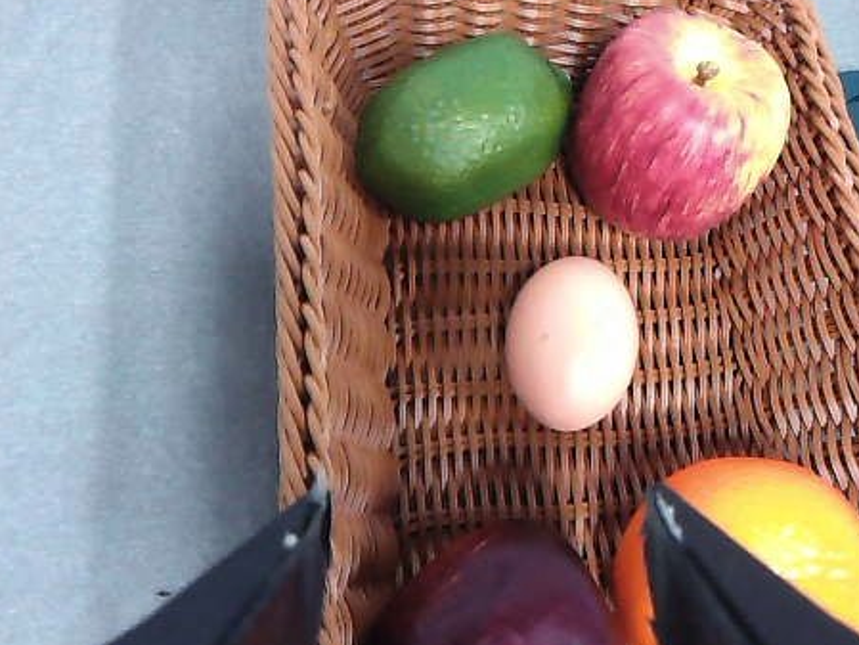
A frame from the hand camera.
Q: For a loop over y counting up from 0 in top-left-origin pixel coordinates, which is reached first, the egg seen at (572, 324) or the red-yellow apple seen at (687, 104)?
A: the red-yellow apple
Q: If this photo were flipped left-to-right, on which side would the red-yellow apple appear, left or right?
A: left
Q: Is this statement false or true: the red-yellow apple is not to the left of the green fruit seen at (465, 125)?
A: true
